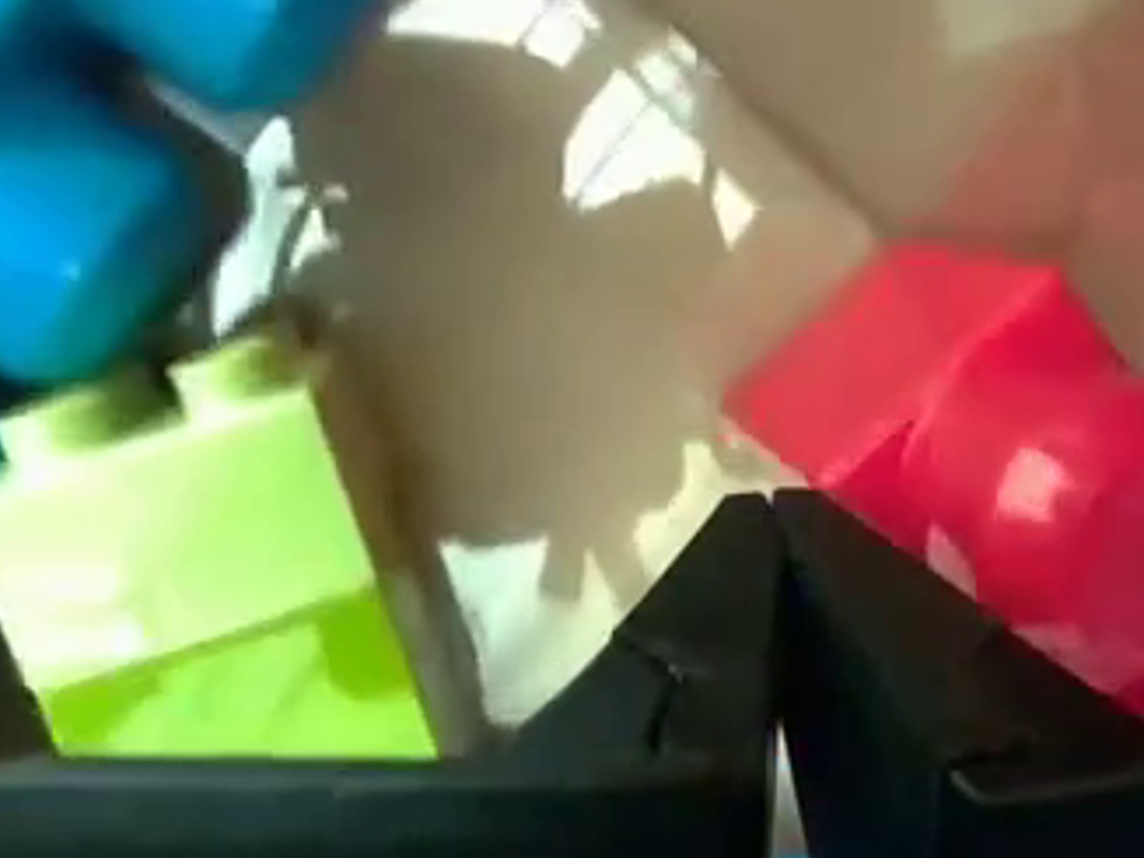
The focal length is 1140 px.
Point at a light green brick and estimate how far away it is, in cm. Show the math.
Position in the image: (159, 527)
Endpoints: (9, 639), (366, 538)
Size in the image = sqrt((366 - 9)^2 + (639 - 538)^2) = 371 px
Real size ≈ 3.2 cm
Depth = focal length * real size / size in the image = 1140 * 3.2 / 371 = 9.8 cm
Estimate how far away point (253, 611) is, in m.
0.103
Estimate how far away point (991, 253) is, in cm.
14.9
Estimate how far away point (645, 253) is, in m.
0.139
